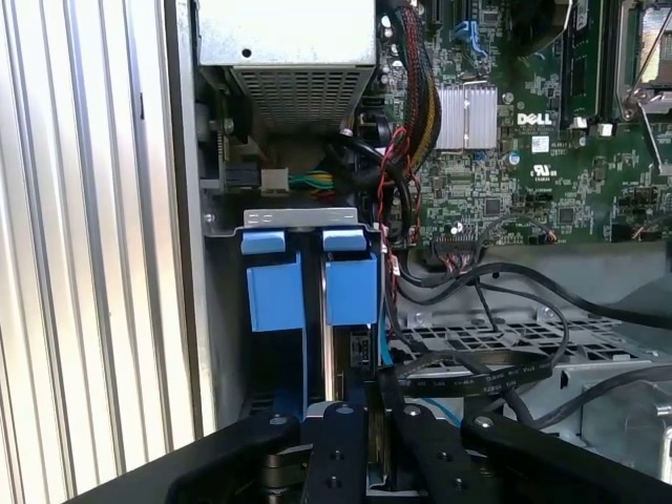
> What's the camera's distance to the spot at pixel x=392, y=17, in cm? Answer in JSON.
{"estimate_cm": 22.1}
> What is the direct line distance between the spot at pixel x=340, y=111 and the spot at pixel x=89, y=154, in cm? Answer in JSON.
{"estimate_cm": 19.2}
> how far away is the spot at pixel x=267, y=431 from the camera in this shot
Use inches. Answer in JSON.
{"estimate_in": 3.8}
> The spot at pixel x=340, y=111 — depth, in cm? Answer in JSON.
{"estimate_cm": 21.9}
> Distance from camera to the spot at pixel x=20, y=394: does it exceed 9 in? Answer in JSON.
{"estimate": true}
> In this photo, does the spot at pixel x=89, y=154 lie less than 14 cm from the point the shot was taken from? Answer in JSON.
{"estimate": false}
